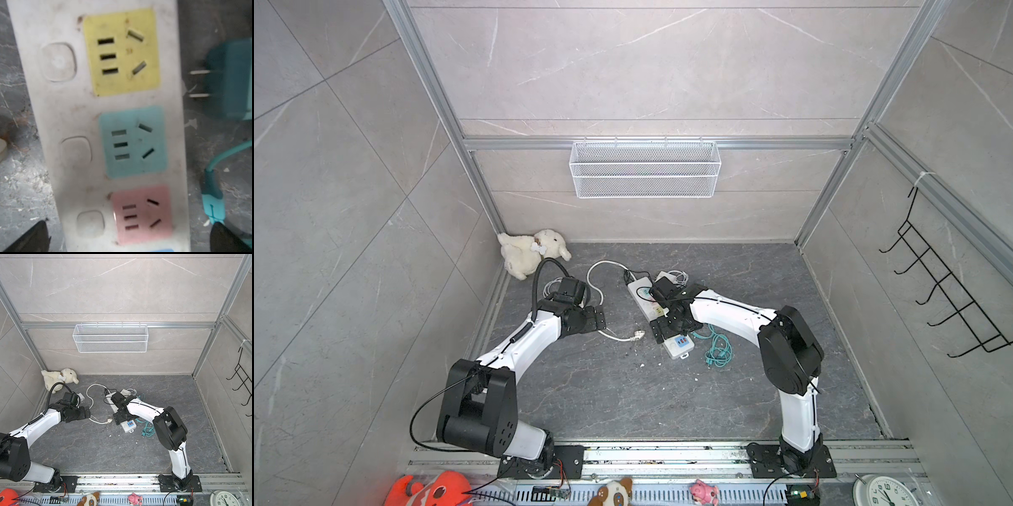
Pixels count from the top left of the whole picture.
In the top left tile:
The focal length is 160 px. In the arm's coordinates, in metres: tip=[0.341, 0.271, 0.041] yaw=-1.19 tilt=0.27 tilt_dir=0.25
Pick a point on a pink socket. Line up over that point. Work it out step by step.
Pink socket: pixel (142, 214)
Going straight down, the gripper lands at: (128, 222)
Error right in the picture ≈ 0.008 m
Error up in the picture ≈ 0.006 m
Picture right, in the arm's axes = (cos(yaw), sin(yaw)) = (cos(-1.19), sin(-1.19)) = (0.372, -0.928)
Picture up, in the arm's axes = (-sin(yaw), cos(yaw)) = (0.928, 0.372)
Move = error right · picture right + error up · picture up = 0.008 · (0.372, -0.928) + 0.006 · (0.928, 0.372) = (0.009, -0.005) m
Goal = tip + move = (0.341, 0.271) + (0.009, -0.005) = (0.350, 0.266) m
Distance to move = √(0.009² + (-0.005)²) = 0.010 m
Lined up to begin with (within 0.02 m)? 0.010 < 0.02, so yes
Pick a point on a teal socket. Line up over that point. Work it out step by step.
Teal socket: pixel (134, 143)
Going straight down, the gripper lands at: (128, 222)
Error right in the picture ≈ 0.004 m
Error up in the picture ≈ 0.047 m
Picture right, in the arm's axes = (cos(yaw), sin(yaw)) = (cos(-1.19), sin(-1.19)) = (0.372, -0.928)
Picture up, in the arm's axes = (-sin(yaw), cos(yaw)) = (0.928, 0.372)
Move = error right · picture right + error up · picture up = 0.004 · (0.372, -0.928) + 0.047 · (0.928, 0.372) = (0.045, 0.014) m
Goal = tip + move = (0.341, 0.271) + (0.045, 0.014) = (0.386, 0.285) m
Distance to move = √(0.045² + 0.014²) = 0.047 m
Lined up to begin with (within 0.02 m)? 0.047 ≥ 0.02, so no
